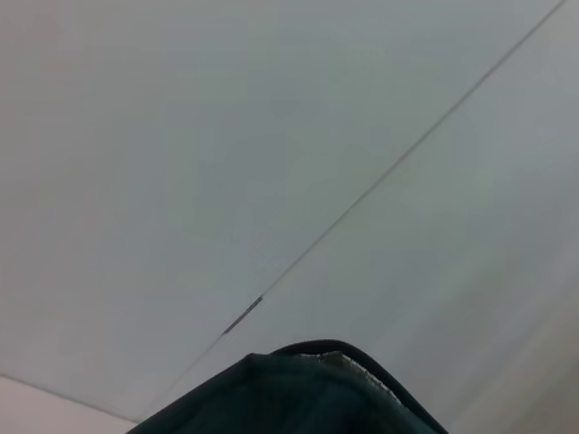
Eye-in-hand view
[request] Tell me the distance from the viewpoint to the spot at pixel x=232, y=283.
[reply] 62.6 cm
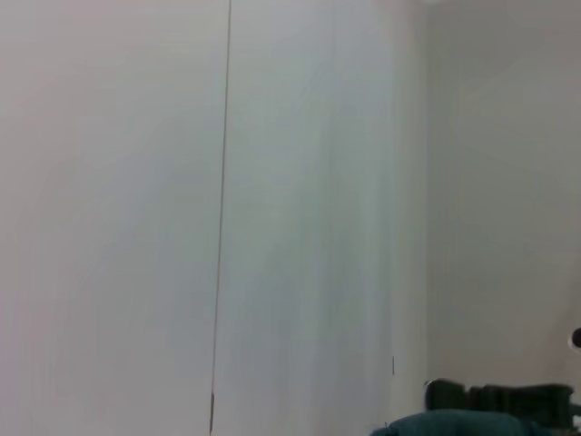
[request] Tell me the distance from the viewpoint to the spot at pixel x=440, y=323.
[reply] 167.7 cm
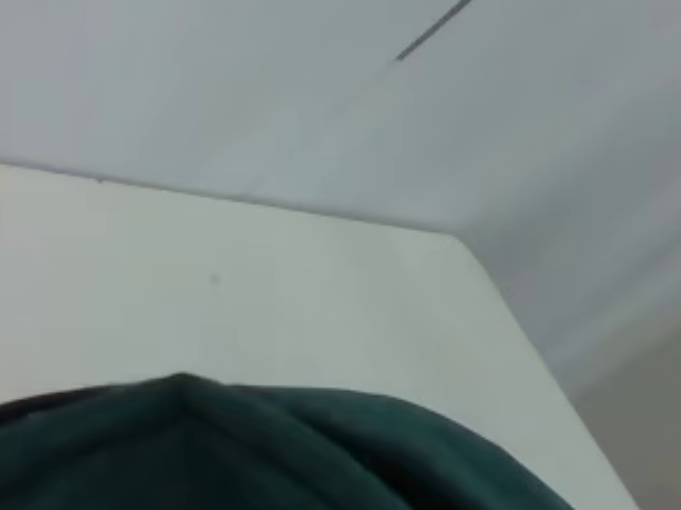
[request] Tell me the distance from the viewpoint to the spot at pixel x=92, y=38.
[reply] 49.8 cm
